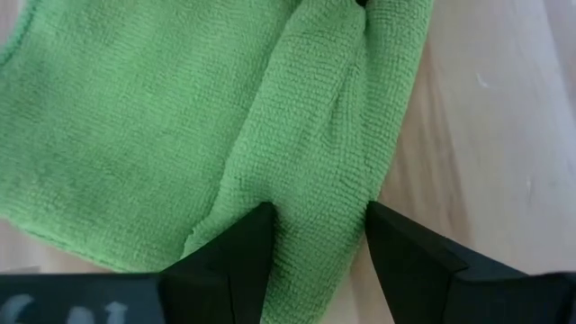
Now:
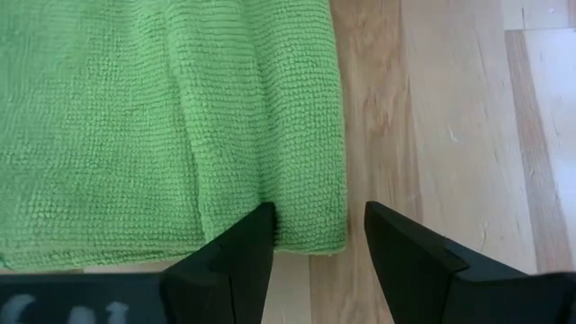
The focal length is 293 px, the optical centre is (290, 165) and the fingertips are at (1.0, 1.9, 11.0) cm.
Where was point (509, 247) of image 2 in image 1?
[562, 191]
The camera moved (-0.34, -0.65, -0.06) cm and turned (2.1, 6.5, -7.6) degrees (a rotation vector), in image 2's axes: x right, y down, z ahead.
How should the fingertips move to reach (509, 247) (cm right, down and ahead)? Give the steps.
Same point in image 1: (562, 191)
Lens distortion: small
Without the rotation = (562, 191) rotated by (-2.1, -6.5, 7.6) degrees = (501, 230)
Parallax in y = 230 - 247 = -17 px
Pixels from centre = 230 - 165 = 65 px
Depth = (focal length × move down - pixels from centre × move ahead) / parallax = (293 × (-0.65) - 65 × (-0.06)) / (-17) = (-190.45 - (-3.9)) / (-17) = -186.55 / (-17) = 11.0 cm
Right of the camera ≈ 8.4 cm
Down from the camera ≈ 3.1 cm
Offset = (right, down, depth) - fingertips = (8.4, 3.1, 11.0) - (1.0, 1.9, 11.0) = (7.4, 1.2, 0.0) cm
Would closing now pinch that exact spot? no
